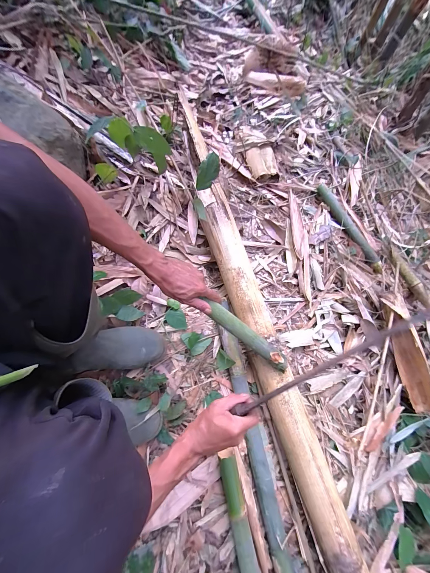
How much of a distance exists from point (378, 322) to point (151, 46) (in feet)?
4.722

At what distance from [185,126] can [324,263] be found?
2.033ft

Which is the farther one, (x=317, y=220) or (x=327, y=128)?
(x=327, y=128)

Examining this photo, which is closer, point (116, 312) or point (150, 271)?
point (150, 271)

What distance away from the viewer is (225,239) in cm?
62.4

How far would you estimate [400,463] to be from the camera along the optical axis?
0.530 meters

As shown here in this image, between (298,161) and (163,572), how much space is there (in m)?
1.304

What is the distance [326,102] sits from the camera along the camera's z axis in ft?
3.842

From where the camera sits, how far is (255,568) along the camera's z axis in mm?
455

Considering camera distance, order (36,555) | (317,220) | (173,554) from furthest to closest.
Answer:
(317,220)
(173,554)
(36,555)

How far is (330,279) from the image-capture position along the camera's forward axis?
0.745 m

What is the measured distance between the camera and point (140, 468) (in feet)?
0.672

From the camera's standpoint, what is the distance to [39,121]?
0.593 metres

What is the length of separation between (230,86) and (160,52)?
1.062 ft

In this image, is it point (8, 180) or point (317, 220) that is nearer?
point (8, 180)

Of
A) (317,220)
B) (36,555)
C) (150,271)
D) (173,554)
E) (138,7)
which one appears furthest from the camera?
(138,7)

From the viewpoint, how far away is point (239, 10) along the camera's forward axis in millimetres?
1526

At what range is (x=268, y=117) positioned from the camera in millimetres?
1079

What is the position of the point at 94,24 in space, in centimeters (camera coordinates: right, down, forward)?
(-41.9, -92.1, 93.5)

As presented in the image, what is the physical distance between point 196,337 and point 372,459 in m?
0.542

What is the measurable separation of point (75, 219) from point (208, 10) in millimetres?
1924

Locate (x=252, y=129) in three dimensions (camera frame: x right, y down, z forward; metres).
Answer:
(0.165, -0.656, 1.038)

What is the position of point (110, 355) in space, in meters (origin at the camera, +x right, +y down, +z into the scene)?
(-0.222, 0.151, 0.524)
